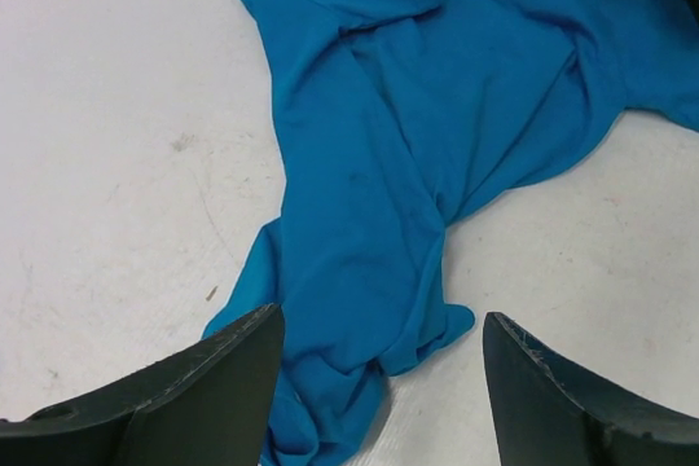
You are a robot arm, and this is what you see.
- Within 5 cm, is the end effector aimed at the blue cloth near (447, 77)? (yes/no)
- no
- What is the depth value of the blue cloth near (447, 77)?
- 37.5 cm
